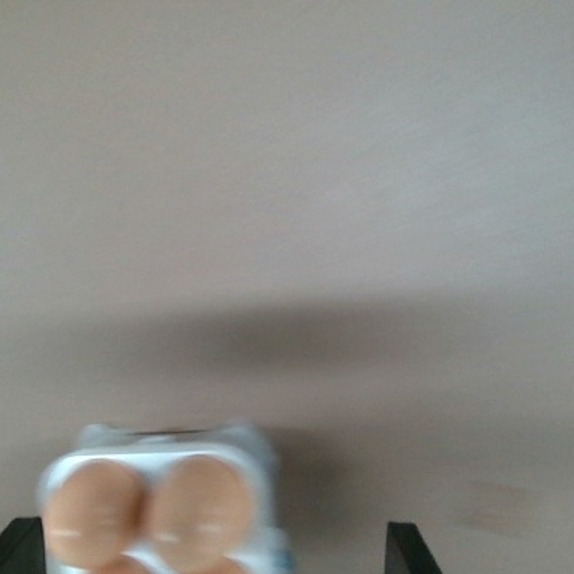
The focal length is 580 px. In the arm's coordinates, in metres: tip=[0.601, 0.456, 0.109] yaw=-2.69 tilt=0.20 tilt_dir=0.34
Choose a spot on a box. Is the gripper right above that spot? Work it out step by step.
Box: at (270, 478)
Spot straight below the gripper: (279, 427)
Error right in the image ≈ -0.004 m
Error up in the image ≈ -0.024 m
Image right, in the arm's axes = (cos(yaw), sin(yaw)) = (cos(-2.69), sin(-2.69)) = (-0.900, -0.436)
Image up, in the arm's axes = (-sin(yaw), cos(yaw)) = (0.436, -0.900)
Move = error right × image right + error up × image up = -0.004 × (-0.900, -0.436) + (-0.024) × (0.436, -0.900) = (-0.007, 0.023) m
Goal = tip + move = (0.601, 0.456) + (-0.007, 0.023) = (0.594, 0.479) m
Distance to move = √((-0.007)² + 0.023²) = 0.024 m
Lined up (within 0.02 m)? 0.024 ≥ 0.02, so no
